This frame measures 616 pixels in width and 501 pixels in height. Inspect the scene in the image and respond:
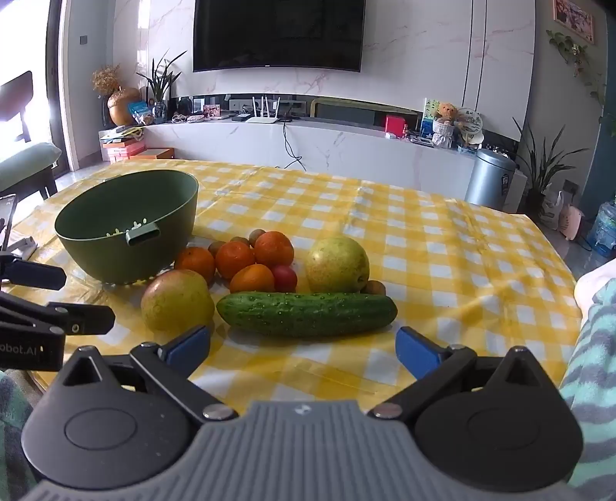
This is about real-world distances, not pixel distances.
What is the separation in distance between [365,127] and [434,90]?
0.552m

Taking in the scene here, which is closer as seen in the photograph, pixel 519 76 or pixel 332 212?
pixel 332 212

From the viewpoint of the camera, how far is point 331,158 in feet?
5.695

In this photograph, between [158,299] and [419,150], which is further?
[419,150]

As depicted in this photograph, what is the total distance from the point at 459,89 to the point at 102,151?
292.6 cm

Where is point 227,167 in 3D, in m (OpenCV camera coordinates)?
(-0.178, -0.216, 0.639)

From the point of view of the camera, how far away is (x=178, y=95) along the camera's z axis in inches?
77.36

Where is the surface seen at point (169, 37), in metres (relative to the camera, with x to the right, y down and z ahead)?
(-1.086, -1.805, 1.637)

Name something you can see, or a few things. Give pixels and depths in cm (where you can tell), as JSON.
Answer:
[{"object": "colander bowl", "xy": [127, 227]}, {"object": "cucumber", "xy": [307, 314], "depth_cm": 24.1}]

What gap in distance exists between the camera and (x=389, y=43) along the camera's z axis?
1425 mm

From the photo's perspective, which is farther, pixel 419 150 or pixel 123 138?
pixel 123 138

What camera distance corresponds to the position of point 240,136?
5.860ft

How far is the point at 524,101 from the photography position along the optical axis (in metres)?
1.323

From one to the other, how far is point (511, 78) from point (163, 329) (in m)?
2.259

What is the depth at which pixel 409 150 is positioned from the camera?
157.8 cm

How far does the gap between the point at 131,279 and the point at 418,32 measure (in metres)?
2.040

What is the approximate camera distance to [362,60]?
1537mm

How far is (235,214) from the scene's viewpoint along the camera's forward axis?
0.448 metres
